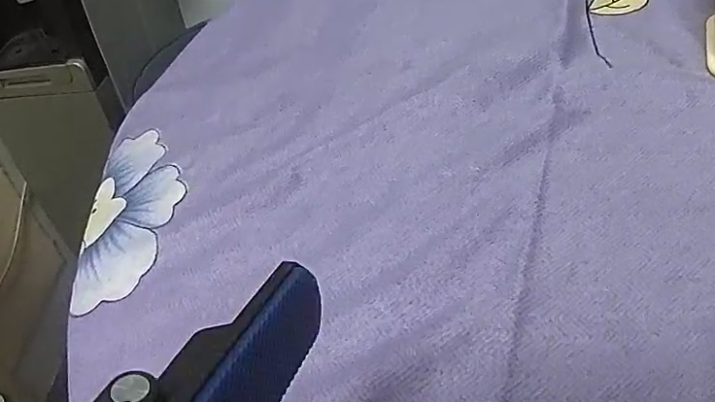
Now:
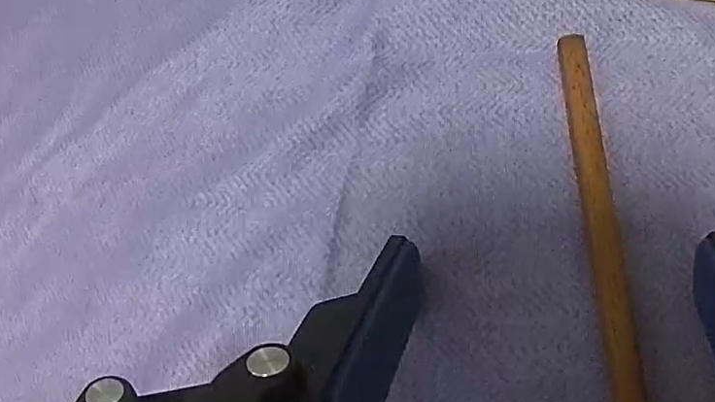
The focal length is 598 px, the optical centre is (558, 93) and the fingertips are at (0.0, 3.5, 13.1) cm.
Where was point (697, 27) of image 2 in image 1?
out of view
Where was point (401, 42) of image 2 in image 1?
[571, 99]
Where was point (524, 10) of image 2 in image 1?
[643, 85]
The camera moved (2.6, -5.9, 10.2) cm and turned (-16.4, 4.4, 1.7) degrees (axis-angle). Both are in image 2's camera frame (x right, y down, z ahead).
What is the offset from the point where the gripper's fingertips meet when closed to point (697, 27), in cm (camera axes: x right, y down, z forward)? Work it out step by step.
Same point in image 1: out of view, so can't triangulate
Depth ≈ 16.3 cm
Right of the camera = (x − centre x) × depth ÷ focal length = (697 − 558) × 16.3 ÷ 598 = 3.8 cm
Down from the camera = (y − centre y) × depth ÷ focal length = (27 − 93) × 16.3 ÷ 598 = -1.8 cm
From the fingertips = (right, down, depth) − fingertips = (3.8, -1.8, 16.3) − (0.0, 3.5, 13.1) = (3.8, -5.3, 3.2) cm
Would the fingertips close on that exact spot? no
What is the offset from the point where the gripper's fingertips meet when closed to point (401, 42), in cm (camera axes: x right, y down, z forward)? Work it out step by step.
Same point in image 1: (571, 99)
Lens distortion: small
Without the rotation = (571, 99) rotated by (16.4, -4.4, -1.7) degrees = (522, -76)
Parallax in x = 522 − 401 = 121 px
Pixels from centre = 522 − 558 = -36 px
Depth = (focal length × move right − pixels from centre × move ahead) ÷ parallax = (598 × 2.6 − (-36) × 10.2) ÷ 121 = (1554.8 − (-367.2)) ÷ 121 = 1922 ÷ 121 = 15.9 cm
Right of the camera = (x − centre x) × depth ÷ focal length = (401 − 558) × 15.9 ÷ 598 = -4.2 cm
Down from the camera = (y − centre y) × depth ÷ focal length = (42 − 93) × 15.9 ÷ 598 = -1.4 cm
From the fingertips = (right, down, depth) − fingertips = (-4.2, -1.4, 15.9) − (0.0, 3.5, 13.1) = (-4.2, -4.9, 2.8) cm
Would the fingertips close on that exact spot? no
